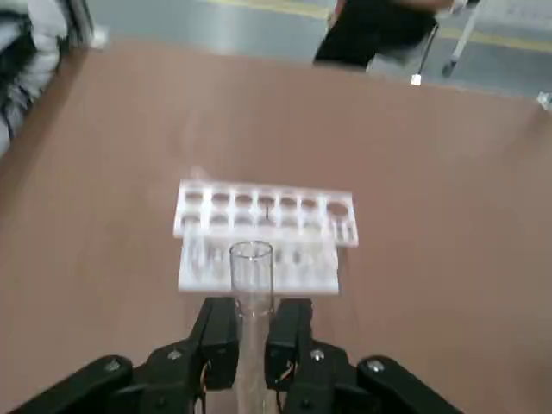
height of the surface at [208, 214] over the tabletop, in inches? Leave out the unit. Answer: 3.8
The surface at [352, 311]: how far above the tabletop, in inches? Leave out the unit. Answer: 0.0
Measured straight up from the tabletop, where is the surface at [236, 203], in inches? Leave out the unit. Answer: 3.9
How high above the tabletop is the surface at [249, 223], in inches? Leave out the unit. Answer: 3.8
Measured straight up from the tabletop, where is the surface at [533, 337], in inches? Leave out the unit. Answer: 0.0
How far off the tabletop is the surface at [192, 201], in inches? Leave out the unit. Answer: 3.8
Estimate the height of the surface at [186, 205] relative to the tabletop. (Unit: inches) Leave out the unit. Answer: 3.8
